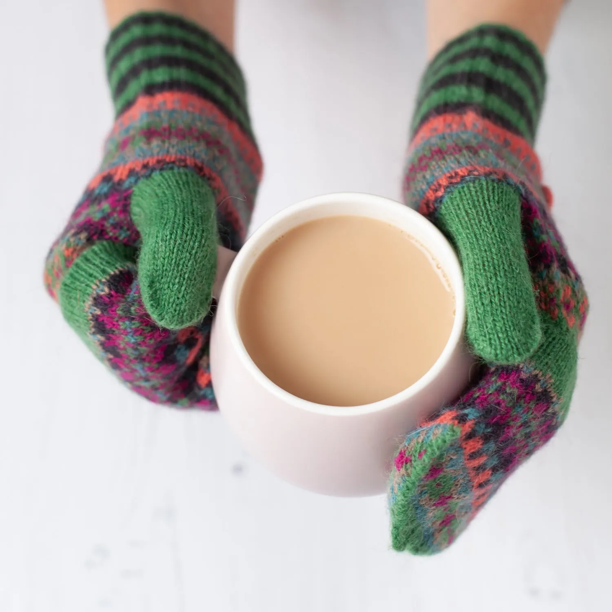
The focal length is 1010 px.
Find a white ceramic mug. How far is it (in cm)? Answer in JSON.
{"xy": [330, 428], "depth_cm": 33.7}
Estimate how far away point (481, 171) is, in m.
0.382
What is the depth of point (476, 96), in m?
0.436
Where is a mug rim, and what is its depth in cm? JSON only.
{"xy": [331, 199], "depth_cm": 36.3}
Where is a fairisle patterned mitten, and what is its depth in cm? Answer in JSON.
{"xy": [499, 282], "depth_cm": 35.1}
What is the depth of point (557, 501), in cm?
47.9
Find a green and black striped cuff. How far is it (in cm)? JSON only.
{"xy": [173, 63], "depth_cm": 44.9}
